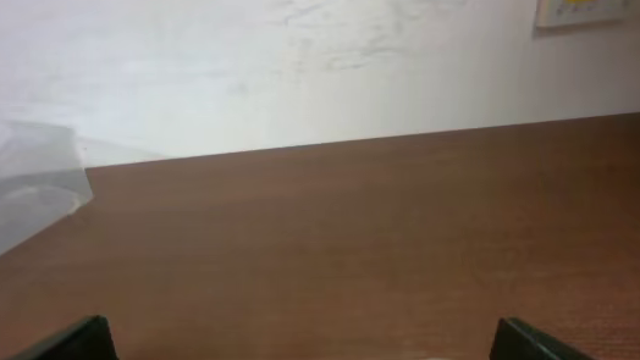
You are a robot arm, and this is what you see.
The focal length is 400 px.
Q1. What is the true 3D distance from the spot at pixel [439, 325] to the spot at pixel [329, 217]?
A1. 0.175 m.

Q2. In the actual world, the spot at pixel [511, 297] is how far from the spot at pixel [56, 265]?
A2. 0.438 m.

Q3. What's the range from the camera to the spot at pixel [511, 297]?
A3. 0.322 m.

